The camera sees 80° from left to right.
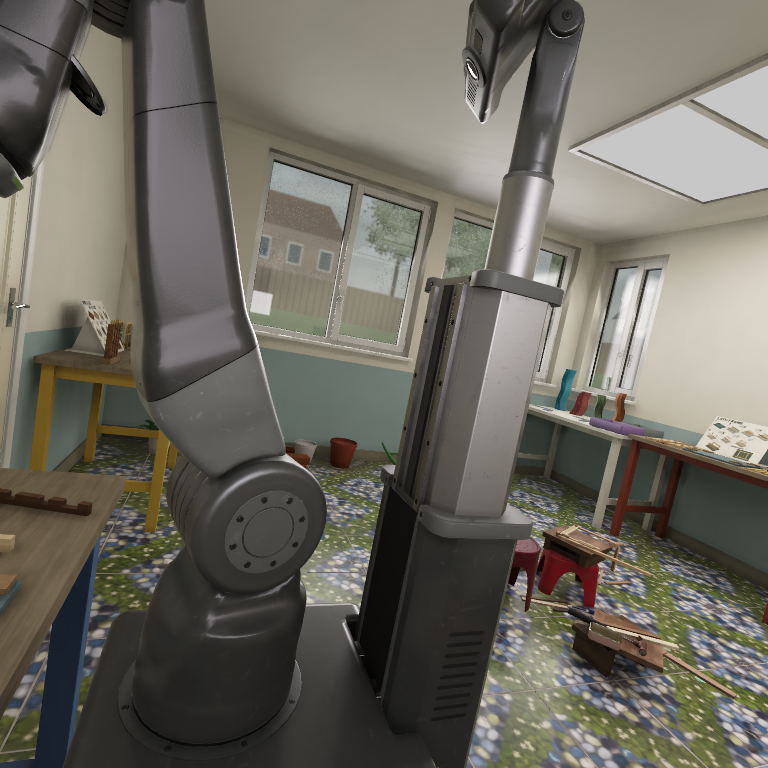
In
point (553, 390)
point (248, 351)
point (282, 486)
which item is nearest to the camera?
point (248, 351)

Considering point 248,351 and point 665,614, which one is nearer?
point 248,351

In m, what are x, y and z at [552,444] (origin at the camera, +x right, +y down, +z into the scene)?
(1.848, 0.663, 4.970)

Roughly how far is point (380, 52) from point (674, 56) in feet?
4.479

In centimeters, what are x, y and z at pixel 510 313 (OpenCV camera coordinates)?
(11.5, -6.4, 41.3)

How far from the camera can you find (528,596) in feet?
7.136

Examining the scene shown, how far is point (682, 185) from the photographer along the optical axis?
313.8 cm

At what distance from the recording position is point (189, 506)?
1.203 feet

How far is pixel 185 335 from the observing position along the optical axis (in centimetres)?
32.8

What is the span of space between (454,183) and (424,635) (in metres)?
4.069

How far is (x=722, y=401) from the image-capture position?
348.4cm

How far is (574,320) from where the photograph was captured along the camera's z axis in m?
4.913

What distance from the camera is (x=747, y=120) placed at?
230.0 centimetres

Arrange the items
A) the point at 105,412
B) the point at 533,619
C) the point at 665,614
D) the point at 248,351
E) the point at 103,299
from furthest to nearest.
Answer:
the point at 105,412 > the point at 103,299 > the point at 665,614 > the point at 533,619 > the point at 248,351

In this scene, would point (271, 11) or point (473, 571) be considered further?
point (271, 11)

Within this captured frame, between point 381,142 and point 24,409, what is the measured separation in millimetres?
2850

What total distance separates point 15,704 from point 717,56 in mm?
3385

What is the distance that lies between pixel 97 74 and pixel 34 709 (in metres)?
2.680

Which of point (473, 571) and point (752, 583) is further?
point (752, 583)

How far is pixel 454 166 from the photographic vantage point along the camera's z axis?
3.581 m

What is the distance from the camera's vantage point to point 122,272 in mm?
3441

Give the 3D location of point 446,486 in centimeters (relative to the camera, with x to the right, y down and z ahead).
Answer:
(5.9, 9.7, 42.9)

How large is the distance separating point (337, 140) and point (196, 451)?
3.724m
